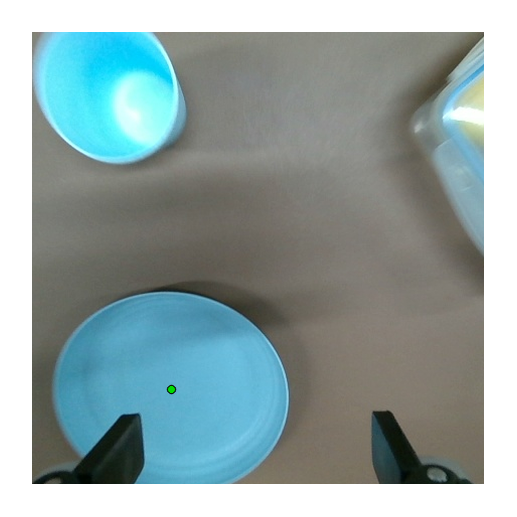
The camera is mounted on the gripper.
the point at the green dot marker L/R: left
